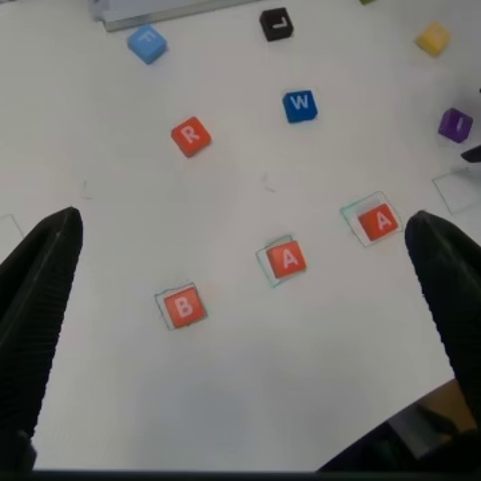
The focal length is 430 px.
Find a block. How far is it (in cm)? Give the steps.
Location: (148, 44)
Edges: (136, 32), (159, 56)
Size in the image = √((159 − 136)² + (56 − 32)²) = 33 px
True size ≈ 3.4 cm
Distance = focal length × true size ÷ size in the image = 430 × 3.4 ÷ 33 = 44.3 cm
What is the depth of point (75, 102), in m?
0.444
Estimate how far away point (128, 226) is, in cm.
42.5
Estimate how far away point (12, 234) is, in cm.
40.5
